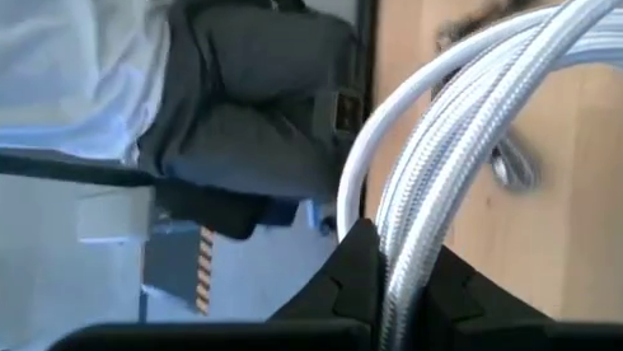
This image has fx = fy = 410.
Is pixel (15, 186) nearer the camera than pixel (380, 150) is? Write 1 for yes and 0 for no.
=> 0
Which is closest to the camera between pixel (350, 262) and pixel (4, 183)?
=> Pixel (350, 262)
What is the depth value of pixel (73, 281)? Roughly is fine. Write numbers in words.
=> Eight feet
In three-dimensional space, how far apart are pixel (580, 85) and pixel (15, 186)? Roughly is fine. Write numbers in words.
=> Eleven feet
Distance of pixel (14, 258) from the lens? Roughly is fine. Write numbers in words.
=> Nine feet
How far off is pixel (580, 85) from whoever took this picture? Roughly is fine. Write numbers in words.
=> One foot
